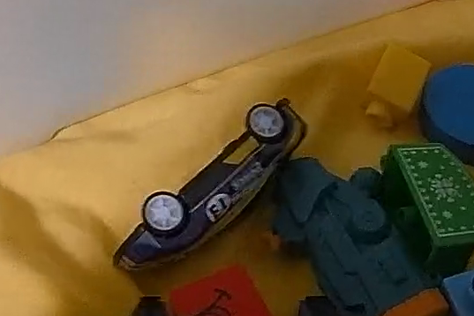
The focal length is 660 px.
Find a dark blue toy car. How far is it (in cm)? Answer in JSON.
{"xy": [214, 188], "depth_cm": 16.8}
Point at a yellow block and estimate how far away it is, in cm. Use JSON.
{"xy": [395, 78], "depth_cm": 20.5}
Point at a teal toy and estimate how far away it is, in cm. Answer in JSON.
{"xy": [345, 236], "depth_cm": 16.5}
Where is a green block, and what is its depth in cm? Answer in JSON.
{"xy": [439, 192], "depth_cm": 16.7}
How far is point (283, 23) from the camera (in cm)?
23.3
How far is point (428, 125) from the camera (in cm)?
20.7
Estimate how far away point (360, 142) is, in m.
0.206
